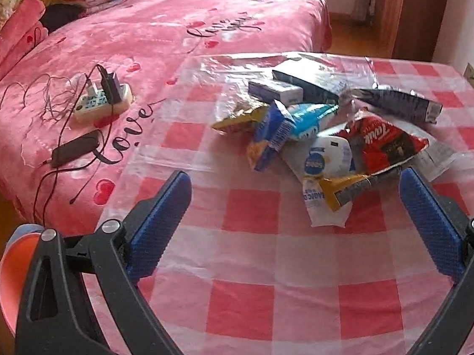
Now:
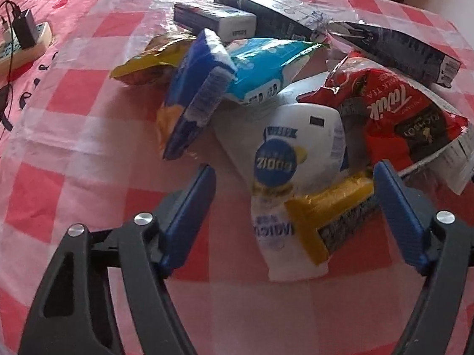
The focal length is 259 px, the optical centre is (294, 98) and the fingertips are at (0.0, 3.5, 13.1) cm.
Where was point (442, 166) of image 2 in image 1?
[414, 169]
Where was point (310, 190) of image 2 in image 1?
[331, 177]
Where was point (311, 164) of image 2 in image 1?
[332, 164]
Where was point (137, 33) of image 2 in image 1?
[221, 100]
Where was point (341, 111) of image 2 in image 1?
[351, 141]
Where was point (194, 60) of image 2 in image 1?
[272, 117]
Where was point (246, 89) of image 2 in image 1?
[299, 132]
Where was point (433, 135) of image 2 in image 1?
[404, 151]
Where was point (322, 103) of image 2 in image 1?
[339, 136]
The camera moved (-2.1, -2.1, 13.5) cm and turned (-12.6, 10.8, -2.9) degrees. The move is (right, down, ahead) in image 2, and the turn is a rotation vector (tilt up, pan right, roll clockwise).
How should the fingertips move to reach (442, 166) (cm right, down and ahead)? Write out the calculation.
In image 1: (414, 169)
Lens distortion: large, but it has little effect on this depth
Without the rotation = (414, 169) rotated by (12.6, -10.8, 2.9) degrees = (354, 112)
Parallax in x = 354 - 442 = -88 px
Pixels from centre = 354 - 294 = 60 px
Depth = (focal length · move right - pixels from centre · move ahead) / parallax = (259 · (-2.1) - 60 · 13.5) / (-88) = (-543.9 - 810) / (-88) = -1353.9 / (-88) = 15.4 cm
Right of the camera ≈ 10.3 cm
Down from the camera ≈ 4.7 cm
From the fingertips = (right, down, depth) - fingertips = (10.3, 4.7, 15.4) - (0.0, 3.5, 13.1) = (10.3, 1.2, 2.3) cm
If I closed now, would that point be between the fingertips? no
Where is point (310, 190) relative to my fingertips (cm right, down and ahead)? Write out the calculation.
In image 1: (331, 177)
Lens distortion: small
Without the rotation = (331, 177) rotated by (12.6, -10.8, 2.9) degrees = (279, 118)
Parallax in y = 118 - 190 = -72 px
Pixels from centre = 118 - 98 = 20 px
Depth = (focal length · move down - pixels from centre · move ahead) / parallax = (259 · (-2.1) - 20 · 13.5) / (-72) = (-543.9 - 270) / (-72) = -813.9 / (-72) = 11.3 cm
Right of the camera ≈ 0.7 cm
Down from the camera ≈ 4.2 cm
From the fingertips = (right, down, depth) - fingertips = (0.7, 4.2, 11.3) - (0.0, 3.5, 13.1) = (0.7, 0.7, -1.8) cm
If I closed now, would that point be between the fingertips? yes
